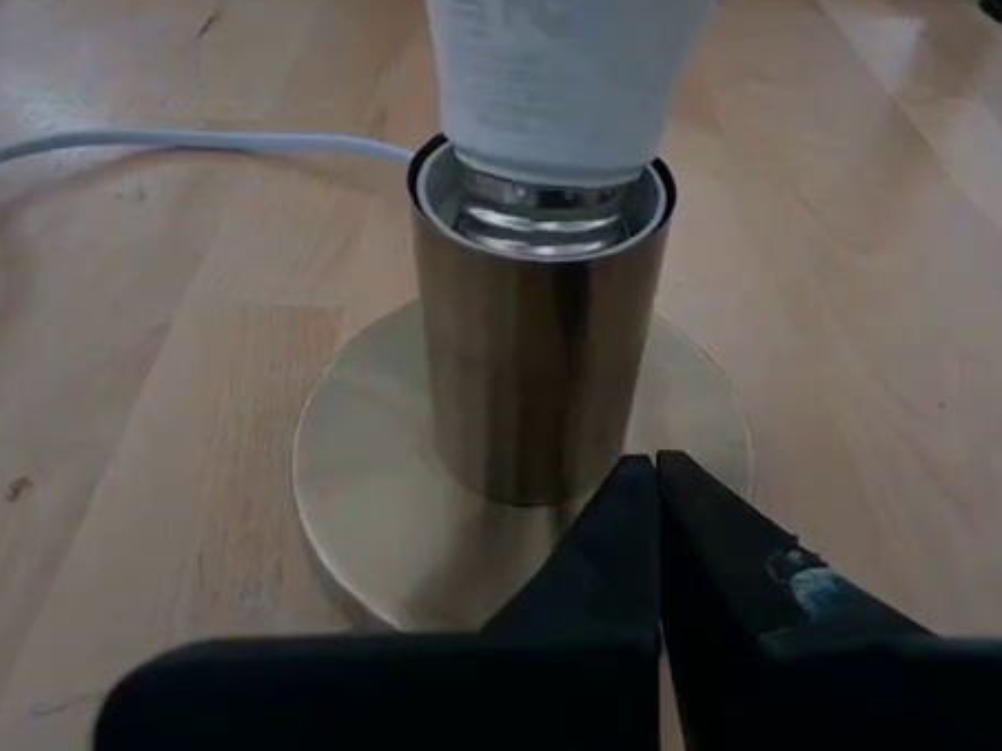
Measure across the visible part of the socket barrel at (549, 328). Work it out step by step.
Physical span ≈ 3.8 cm
Endpoints: (423, 314), (644, 339)
Span in pixels = √((644 - 423)² + (339 - 314)²) = 222 px
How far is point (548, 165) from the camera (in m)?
0.097
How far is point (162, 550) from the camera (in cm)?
14.6
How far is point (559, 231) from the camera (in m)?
0.104
